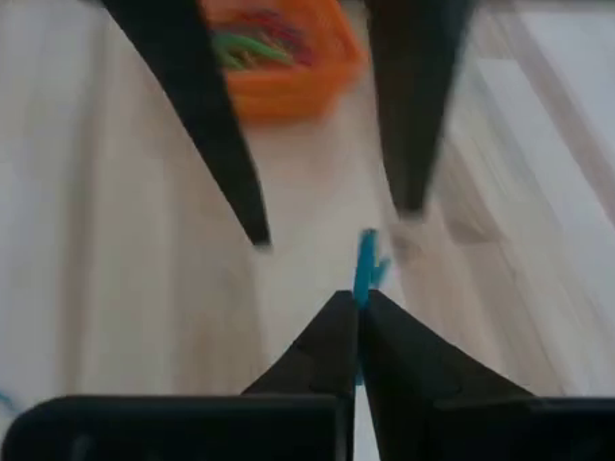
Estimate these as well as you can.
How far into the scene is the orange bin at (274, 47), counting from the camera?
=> Approximately 33.7 centimetres
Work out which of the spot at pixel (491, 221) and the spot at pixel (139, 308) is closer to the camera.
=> The spot at pixel (139, 308)
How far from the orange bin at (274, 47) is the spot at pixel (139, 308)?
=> Approximately 21.8 centimetres
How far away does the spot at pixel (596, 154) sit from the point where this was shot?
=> Approximately 35.1 centimetres
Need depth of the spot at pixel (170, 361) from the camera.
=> Approximately 22.4 centimetres
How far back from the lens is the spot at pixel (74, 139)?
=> Approximately 28.6 centimetres
